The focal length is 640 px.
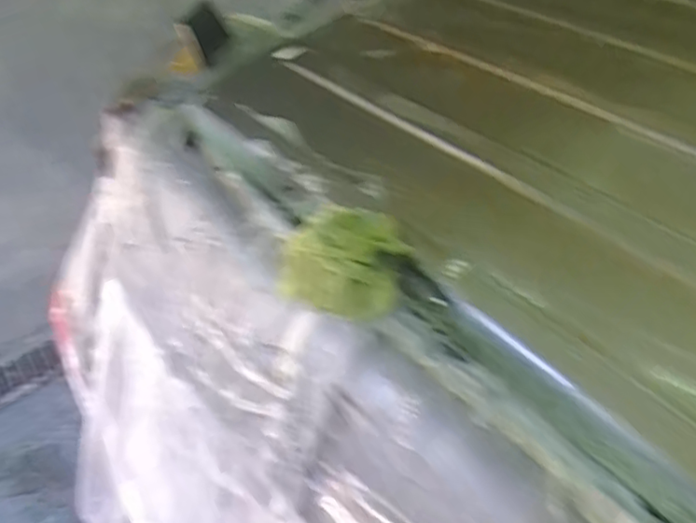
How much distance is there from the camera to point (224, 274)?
729mm

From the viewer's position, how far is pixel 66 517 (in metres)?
2.119

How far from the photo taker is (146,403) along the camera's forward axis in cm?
92.4

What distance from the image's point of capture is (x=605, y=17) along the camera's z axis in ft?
3.123

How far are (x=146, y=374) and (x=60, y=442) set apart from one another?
1647 millimetres

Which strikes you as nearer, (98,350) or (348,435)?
(348,435)

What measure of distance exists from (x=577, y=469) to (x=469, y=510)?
0.088 m

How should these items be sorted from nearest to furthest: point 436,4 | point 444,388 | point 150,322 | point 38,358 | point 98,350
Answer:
1. point 444,388
2. point 150,322
3. point 436,4
4. point 98,350
5. point 38,358

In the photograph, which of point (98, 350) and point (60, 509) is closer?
point (98, 350)

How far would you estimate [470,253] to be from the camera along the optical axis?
2.287 feet

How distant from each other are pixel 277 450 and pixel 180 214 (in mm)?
314

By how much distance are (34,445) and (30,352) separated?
475 millimetres

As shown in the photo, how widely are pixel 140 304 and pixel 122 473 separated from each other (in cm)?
31.9

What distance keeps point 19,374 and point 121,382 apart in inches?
71.36

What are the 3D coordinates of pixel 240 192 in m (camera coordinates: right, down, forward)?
(-0.126, -0.080, 0.756)

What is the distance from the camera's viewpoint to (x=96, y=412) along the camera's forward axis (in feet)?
3.470

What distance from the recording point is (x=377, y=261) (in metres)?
0.606

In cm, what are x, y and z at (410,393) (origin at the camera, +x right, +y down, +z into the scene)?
(5.2, 10.9, 53.1)

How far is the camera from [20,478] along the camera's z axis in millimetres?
2237

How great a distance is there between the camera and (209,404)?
0.771 m

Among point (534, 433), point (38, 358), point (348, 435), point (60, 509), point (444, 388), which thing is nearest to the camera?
point (534, 433)

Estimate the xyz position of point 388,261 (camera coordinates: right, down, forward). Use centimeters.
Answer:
(3.9, 0.0, 61.9)

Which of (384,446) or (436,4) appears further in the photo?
(436,4)
